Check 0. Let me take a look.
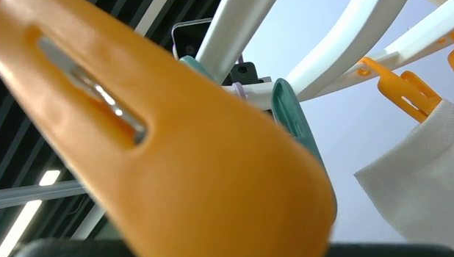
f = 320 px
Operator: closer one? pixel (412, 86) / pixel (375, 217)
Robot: pixel (412, 86)
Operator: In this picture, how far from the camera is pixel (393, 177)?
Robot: roughly 7.5 inches
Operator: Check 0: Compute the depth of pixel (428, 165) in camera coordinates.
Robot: roughly 7.3 inches
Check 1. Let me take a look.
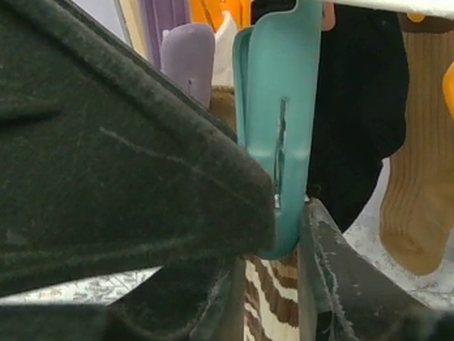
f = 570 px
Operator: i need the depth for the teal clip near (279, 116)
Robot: roughly 5.0 inches
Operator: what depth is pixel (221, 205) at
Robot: roughly 3.5 inches
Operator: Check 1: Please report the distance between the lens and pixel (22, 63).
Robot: roughly 3.1 inches
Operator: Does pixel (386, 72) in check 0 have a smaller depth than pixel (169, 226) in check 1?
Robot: no
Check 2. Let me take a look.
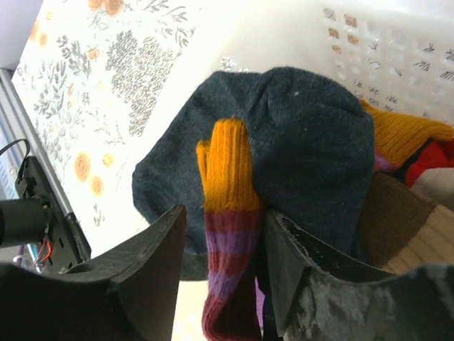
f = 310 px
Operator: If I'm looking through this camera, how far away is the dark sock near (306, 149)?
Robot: roughly 4.6 inches
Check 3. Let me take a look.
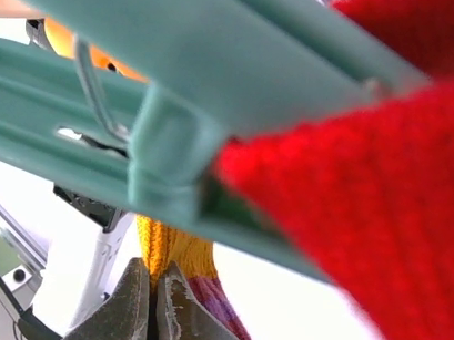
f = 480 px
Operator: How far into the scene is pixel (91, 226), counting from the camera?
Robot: roughly 14.7 inches
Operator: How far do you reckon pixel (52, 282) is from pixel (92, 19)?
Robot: roughly 16.9 inches
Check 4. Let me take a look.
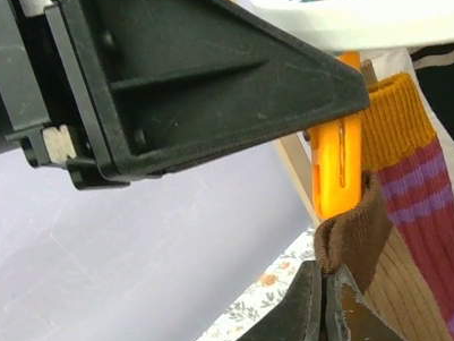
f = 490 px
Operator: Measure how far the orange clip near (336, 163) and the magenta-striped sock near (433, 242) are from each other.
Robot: roughly 5.5 inches
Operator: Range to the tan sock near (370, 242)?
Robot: roughly 6.6 inches
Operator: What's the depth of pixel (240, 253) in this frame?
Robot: roughly 34.2 inches
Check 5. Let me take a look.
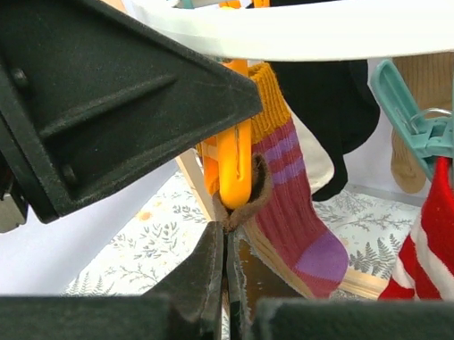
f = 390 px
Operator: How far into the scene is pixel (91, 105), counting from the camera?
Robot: roughly 4.6 inches
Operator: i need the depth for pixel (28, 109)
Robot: roughly 4.3 inches
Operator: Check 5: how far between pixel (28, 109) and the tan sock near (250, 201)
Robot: roughly 3.7 inches
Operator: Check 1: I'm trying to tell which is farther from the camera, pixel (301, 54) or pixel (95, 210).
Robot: pixel (301, 54)
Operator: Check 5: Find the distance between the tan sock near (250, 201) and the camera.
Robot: roughly 6.6 inches
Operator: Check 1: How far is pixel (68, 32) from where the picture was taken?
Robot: roughly 3.0 inches
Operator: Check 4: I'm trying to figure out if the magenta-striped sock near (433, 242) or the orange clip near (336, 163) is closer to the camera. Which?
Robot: the orange clip
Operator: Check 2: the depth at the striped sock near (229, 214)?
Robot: roughly 4.8 inches
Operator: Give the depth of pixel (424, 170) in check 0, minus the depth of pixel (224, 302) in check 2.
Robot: 2.3 inches
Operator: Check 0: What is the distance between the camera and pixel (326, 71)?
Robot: roughly 7.2 inches
